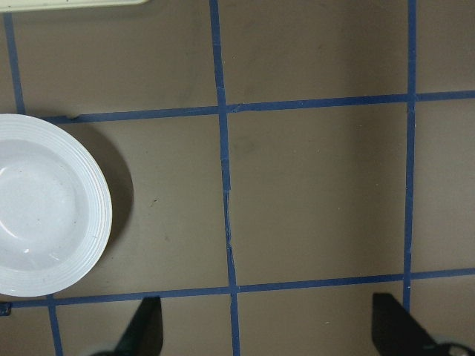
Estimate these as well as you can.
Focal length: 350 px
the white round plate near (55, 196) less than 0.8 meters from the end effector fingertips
yes
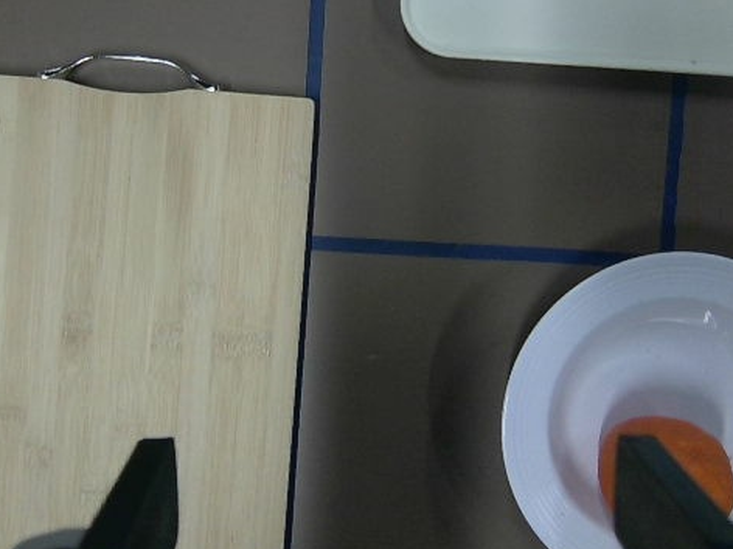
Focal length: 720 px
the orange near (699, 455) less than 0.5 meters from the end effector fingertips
yes
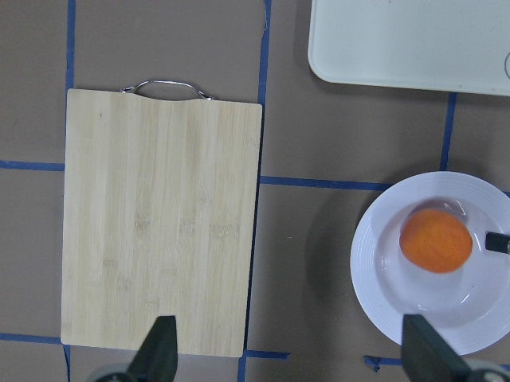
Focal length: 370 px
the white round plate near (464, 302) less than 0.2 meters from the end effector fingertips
no
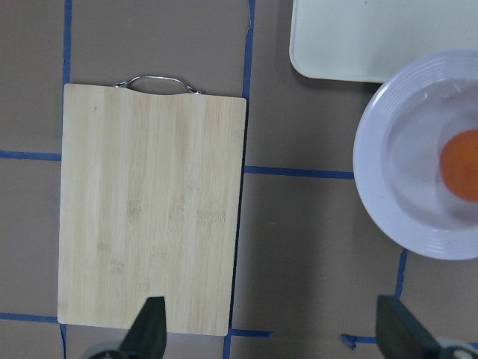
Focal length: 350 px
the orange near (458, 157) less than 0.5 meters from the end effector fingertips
yes
